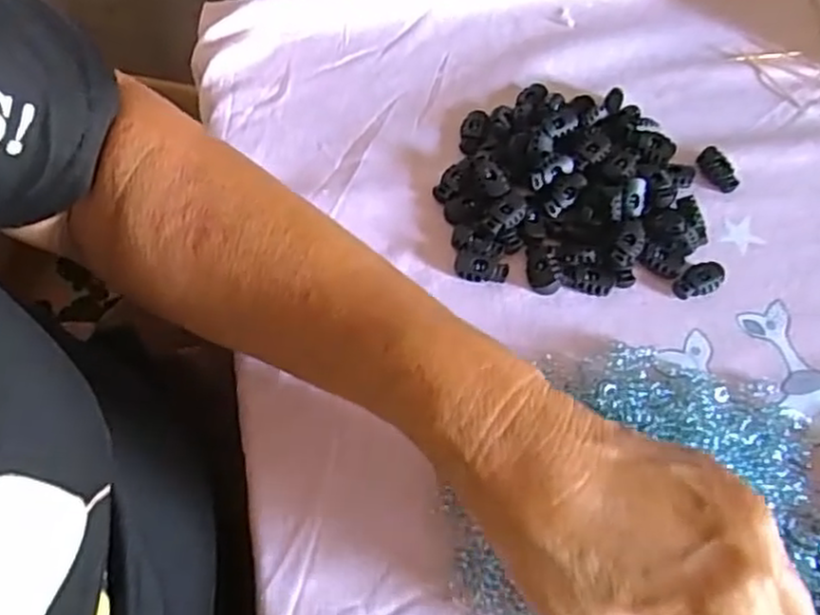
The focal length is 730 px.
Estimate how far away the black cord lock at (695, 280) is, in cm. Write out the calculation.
Endpoints: (671, 286), (725, 274)
Actual size ≈ 2.9 cm
Size in pixels = √((725 − 671)² + (286 − 274)²) = 55 px
Distance = focal length × actual size ÷ size in pixels = 730 × 2.9 ÷ 55 = 38.5 cm
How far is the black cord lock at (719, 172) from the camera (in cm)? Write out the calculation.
Endpoints: (701, 152), (735, 189)
Actual size ≈ 3.0 cm
Size in pixels = √((735 − 701)² + (189 − 152)²) = 50 px
Distance = focal length × actual size ÷ size in pixels = 730 × 3.0 ÷ 50 = 43.8 cm
